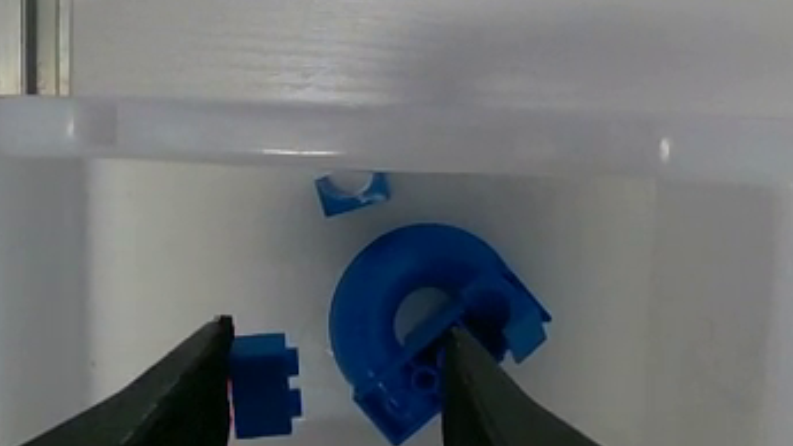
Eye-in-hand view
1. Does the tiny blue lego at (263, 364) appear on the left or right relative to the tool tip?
Left
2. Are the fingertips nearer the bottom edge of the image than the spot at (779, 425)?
No
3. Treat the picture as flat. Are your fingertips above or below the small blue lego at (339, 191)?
Below
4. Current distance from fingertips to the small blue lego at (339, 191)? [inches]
3.0 in
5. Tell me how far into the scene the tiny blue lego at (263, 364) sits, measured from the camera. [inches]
5.6 in
